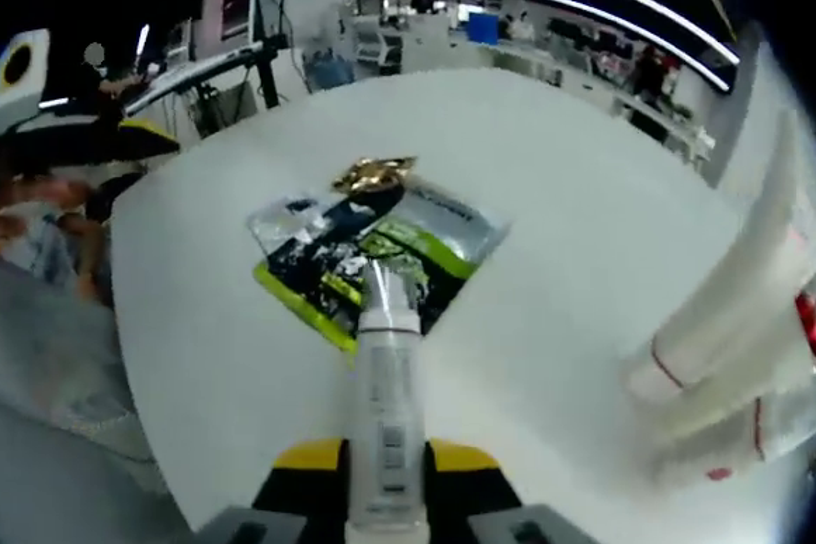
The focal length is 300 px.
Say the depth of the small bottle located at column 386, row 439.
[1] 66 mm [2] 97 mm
[2] 97 mm
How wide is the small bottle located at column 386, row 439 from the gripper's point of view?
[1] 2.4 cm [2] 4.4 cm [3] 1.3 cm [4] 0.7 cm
[1] 2.4 cm
